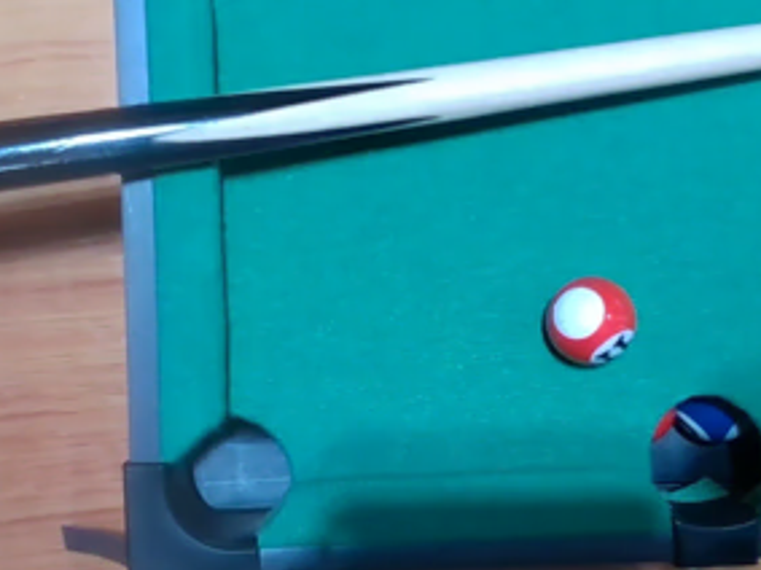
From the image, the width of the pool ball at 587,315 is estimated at 1.0 inches.
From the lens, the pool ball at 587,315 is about 13.7 inches away.
